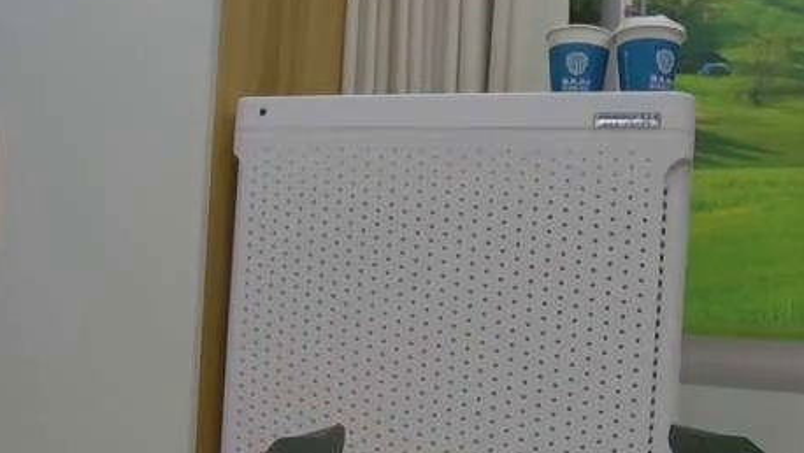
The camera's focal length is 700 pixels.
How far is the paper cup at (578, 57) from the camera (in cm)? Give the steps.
Real size ~ 7.3 cm
Endpoints: (550, 57), (608, 57)
Size in pixels = 608 - 550 = 58 px
Depth = focal length * real size / size in pixels = 700 * 7.3 / 58 = 88.1 cm
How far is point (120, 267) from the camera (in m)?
0.886
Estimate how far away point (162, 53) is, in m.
0.869
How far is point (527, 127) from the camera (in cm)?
76.5
